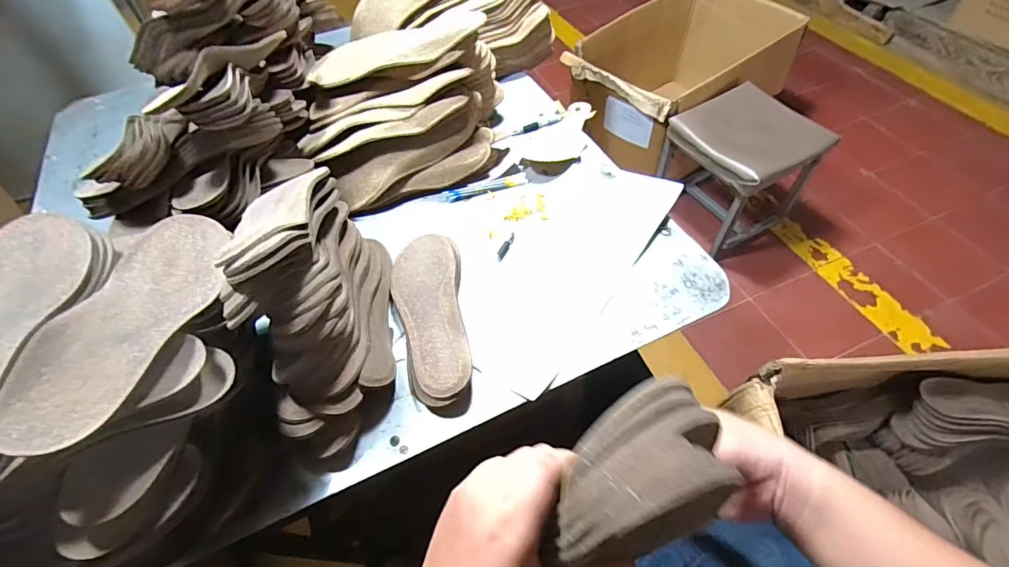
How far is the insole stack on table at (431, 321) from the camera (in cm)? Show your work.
Opposite edges: (420, 236), (441, 407)
Real span ≈ 21.1 cm
Span in pixels = sqrt((441 - 420)^2 + (407 - 236)^2) = 172 px
Focal length ≈ 440 px
Distance from the camera = focal length * real span / span in pixels = 440 * 21.1 / 172 = 54.0 cm
